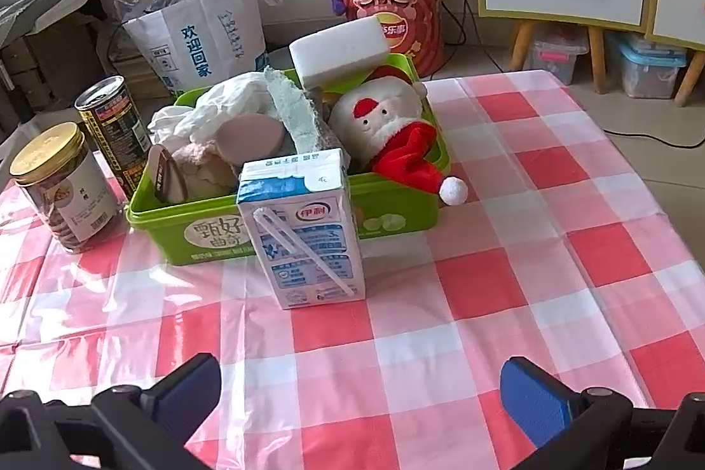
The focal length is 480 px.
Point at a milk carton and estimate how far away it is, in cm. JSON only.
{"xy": [301, 230], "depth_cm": 28.9}
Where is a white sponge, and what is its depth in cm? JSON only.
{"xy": [339, 49], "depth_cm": 32.2}
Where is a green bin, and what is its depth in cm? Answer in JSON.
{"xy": [203, 226], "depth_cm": 35.7}
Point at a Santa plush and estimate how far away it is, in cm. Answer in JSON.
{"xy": [388, 123], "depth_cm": 33.1}
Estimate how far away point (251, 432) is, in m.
0.281
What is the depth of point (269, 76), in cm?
35.5
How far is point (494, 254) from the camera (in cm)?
35.3
